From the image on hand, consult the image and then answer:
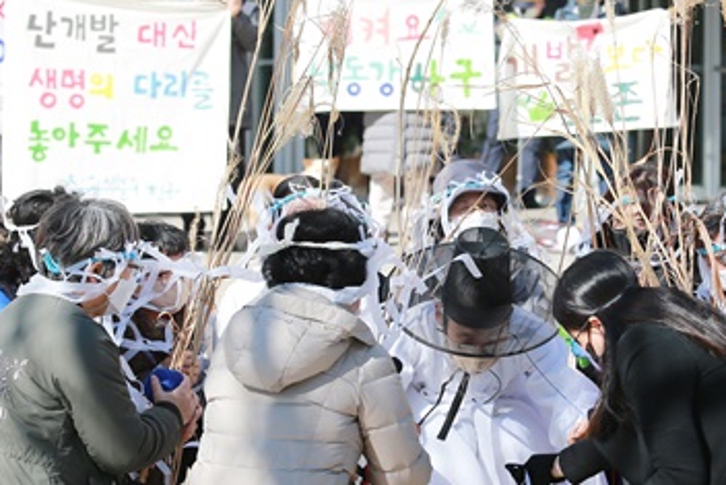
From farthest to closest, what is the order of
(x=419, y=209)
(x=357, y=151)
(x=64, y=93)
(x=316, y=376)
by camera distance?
(x=357, y=151) → (x=64, y=93) → (x=419, y=209) → (x=316, y=376)

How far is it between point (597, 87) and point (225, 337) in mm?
1507

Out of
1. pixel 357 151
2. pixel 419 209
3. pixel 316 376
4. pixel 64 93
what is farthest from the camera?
pixel 357 151

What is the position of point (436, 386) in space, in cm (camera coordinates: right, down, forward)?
(20, 40, 495)

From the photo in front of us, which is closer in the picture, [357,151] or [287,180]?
[287,180]

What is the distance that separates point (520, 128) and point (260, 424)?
619cm

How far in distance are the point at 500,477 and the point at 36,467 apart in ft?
4.41

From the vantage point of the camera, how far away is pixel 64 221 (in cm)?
425

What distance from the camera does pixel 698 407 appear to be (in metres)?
3.76

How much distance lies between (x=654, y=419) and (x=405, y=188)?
2428 mm

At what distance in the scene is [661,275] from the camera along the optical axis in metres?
5.22

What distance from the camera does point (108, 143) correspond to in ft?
28.4

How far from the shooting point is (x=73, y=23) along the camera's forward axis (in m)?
8.77

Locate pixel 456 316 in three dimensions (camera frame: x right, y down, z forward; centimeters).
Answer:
(25, 19, 469)

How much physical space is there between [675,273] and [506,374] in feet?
1.95

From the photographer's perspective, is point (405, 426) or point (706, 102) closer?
point (405, 426)

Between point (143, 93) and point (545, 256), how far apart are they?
2.62 meters

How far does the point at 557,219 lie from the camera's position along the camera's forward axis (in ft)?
30.6

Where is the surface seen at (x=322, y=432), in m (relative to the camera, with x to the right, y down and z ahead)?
(-0.09, 0.40, 3.81)

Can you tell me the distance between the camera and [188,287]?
4904 mm

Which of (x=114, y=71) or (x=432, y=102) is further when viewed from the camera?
(x=114, y=71)

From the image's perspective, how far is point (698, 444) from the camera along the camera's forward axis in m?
3.73

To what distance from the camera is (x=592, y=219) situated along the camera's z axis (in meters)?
5.29
